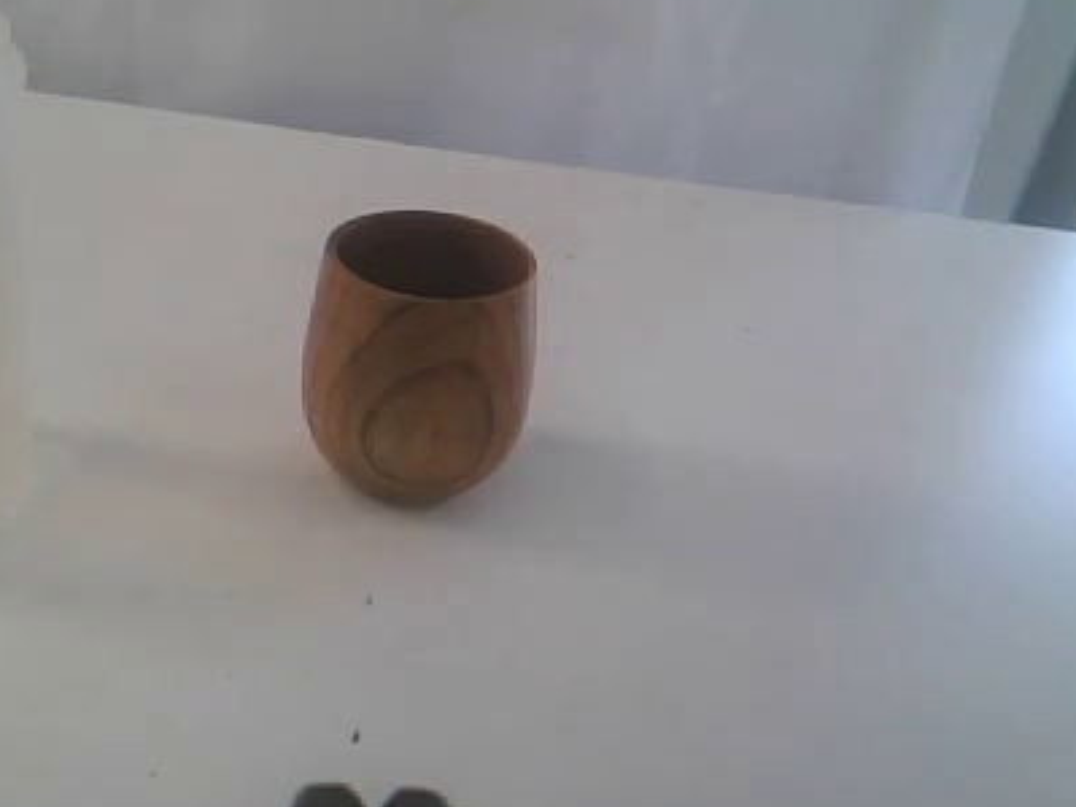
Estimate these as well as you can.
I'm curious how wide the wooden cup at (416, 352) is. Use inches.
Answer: Something like 2.8 in.
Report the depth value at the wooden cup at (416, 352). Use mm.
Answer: 388 mm from the camera.
